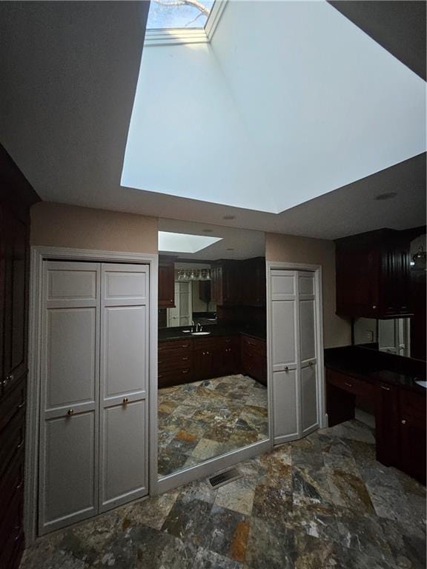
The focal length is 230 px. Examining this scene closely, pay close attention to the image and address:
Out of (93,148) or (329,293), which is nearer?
(93,148)

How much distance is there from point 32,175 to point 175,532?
2.52 m

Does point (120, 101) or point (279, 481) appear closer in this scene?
point (120, 101)

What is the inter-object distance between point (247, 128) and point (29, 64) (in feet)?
4.33

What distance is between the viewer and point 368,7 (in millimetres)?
562

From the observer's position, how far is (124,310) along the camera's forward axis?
1964mm

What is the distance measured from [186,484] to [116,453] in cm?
72

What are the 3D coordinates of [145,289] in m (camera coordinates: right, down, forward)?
(-0.59, 0.04, 2.03)

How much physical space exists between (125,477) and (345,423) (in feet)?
8.66

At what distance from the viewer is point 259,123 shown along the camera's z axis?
1.57 m

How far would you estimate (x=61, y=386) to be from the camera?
1731mm

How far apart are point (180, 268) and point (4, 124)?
360 cm

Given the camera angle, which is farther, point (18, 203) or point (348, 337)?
point (348, 337)

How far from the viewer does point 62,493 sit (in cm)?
169

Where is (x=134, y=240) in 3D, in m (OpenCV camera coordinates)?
(-0.68, -0.38, 2.01)

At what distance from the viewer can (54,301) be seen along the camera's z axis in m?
1.74

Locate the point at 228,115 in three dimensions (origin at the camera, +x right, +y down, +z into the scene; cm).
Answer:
(10, -114, 158)

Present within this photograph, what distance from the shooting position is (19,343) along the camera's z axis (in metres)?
1.45

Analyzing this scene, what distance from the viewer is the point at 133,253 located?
199 centimetres

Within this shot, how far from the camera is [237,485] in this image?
2059 millimetres

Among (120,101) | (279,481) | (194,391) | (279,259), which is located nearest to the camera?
(120,101)

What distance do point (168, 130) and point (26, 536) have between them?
112 inches

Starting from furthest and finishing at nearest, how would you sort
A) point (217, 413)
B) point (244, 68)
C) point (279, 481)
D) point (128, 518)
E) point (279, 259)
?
point (217, 413) > point (279, 259) > point (279, 481) > point (128, 518) > point (244, 68)
